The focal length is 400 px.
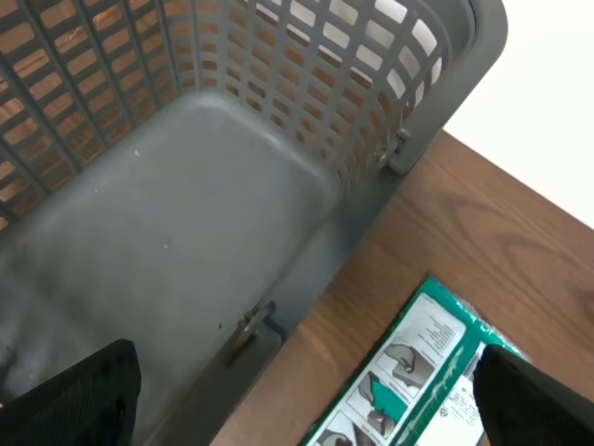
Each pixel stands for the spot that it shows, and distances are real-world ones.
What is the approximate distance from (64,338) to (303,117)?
12.87 inches

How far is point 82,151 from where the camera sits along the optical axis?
16.38 inches

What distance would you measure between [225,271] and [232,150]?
0.493ft

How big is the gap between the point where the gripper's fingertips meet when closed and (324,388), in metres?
0.332

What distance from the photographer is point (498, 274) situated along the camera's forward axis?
1.562ft

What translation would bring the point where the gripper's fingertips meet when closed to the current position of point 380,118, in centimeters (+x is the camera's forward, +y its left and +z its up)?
(26.5, -7.3, 12.8)

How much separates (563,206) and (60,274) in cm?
61.5

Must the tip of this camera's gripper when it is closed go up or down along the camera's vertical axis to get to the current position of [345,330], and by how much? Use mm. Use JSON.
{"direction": "down", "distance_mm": 80}

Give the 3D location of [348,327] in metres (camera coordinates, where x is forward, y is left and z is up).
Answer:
(0.427, -0.055, -0.111)

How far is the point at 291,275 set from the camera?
17.9 cm

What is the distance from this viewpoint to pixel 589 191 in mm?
490

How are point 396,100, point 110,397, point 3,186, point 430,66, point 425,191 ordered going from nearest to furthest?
1. point 110,397
2. point 430,66
3. point 396,100
4. point 3,186
5. point 425,191

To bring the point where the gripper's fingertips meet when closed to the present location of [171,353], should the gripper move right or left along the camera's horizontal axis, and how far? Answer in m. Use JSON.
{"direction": "left", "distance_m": 0.124}

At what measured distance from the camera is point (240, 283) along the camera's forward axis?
42.8 centimetres

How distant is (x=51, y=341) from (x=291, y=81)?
34.3cm

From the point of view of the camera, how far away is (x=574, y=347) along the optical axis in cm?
45.0

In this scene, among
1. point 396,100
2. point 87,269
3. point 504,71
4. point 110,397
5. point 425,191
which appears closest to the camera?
point 110,397

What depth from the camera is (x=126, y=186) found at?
452 mm

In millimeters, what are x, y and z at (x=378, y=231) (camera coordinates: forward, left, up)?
(479, -97, -10)

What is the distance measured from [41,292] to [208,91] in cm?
28.9

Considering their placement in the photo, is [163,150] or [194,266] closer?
[194,266]

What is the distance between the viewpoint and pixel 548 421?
0.217 feet

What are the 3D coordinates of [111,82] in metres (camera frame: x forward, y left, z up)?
(0.386, 0.176, 0.134)

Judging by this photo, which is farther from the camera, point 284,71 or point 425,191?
point 425,191

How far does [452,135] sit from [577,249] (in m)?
0.220

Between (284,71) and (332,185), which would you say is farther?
(332,185)

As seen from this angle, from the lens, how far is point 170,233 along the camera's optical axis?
1.440ft
